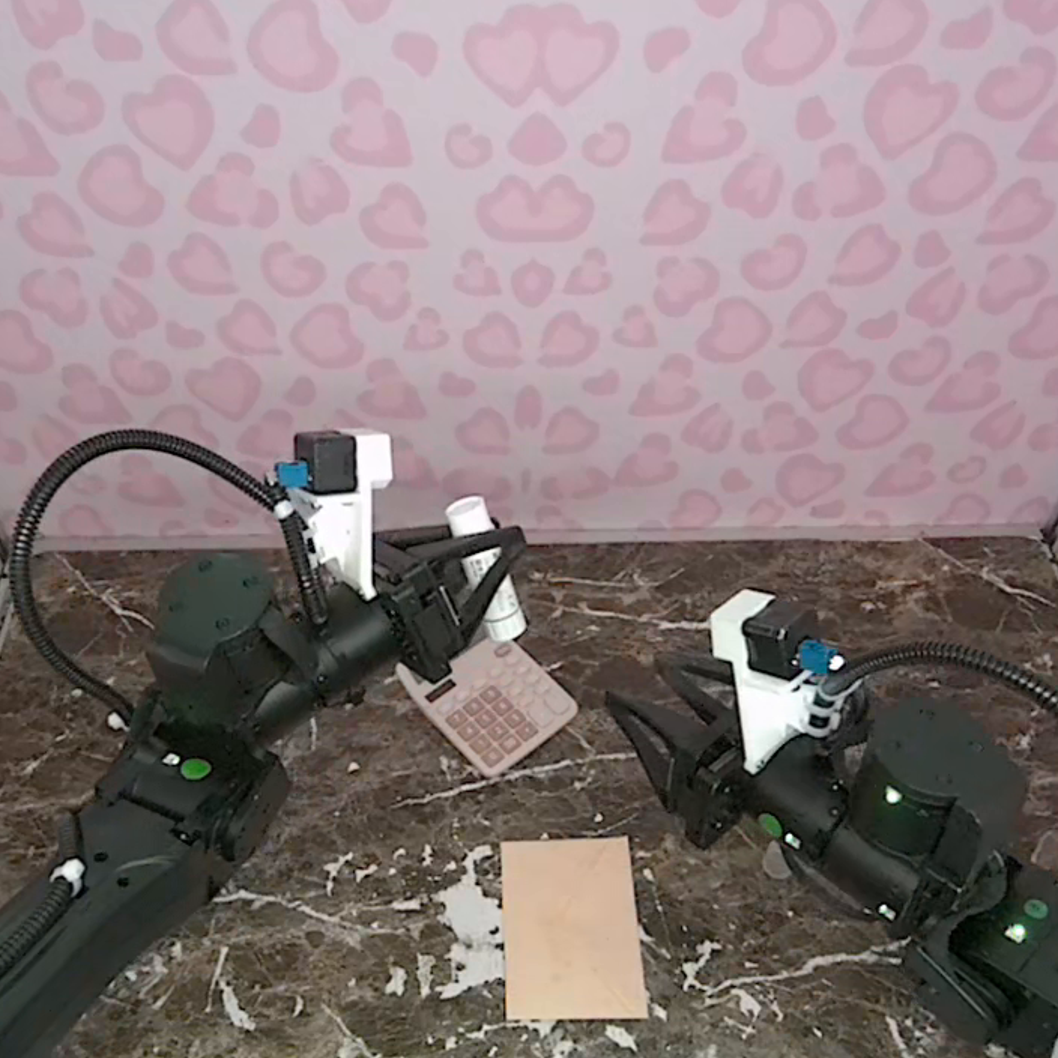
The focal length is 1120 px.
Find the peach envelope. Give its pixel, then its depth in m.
(574, 949), 0.929 m
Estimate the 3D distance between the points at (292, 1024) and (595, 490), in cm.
63.9
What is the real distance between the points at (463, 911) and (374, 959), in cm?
8.6
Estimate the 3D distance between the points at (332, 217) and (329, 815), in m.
0.529
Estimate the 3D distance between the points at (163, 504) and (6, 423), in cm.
17.4
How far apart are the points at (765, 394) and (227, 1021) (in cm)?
77.2
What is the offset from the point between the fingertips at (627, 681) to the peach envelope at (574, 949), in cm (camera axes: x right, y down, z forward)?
-1.0, 23.1, 24.0
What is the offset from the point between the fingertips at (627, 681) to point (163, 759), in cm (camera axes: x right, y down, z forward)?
-25.8, 3.7, -9.7
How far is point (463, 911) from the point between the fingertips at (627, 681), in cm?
35.4
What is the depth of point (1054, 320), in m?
1.069
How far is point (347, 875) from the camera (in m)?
0.975
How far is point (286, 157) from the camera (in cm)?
95.0
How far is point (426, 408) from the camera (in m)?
1.141
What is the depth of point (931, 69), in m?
0.899
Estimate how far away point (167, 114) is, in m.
0.919
